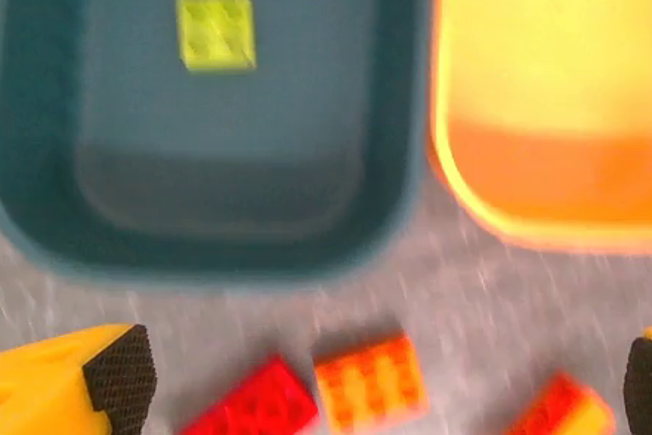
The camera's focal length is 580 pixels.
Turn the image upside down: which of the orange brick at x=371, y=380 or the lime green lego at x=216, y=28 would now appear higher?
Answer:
the orange brick
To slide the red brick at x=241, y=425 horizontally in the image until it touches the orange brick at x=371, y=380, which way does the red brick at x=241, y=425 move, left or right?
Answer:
right
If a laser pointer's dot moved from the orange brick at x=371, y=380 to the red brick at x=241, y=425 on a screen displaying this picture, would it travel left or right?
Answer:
left
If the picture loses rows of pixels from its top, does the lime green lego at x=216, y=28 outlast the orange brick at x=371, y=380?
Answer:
no
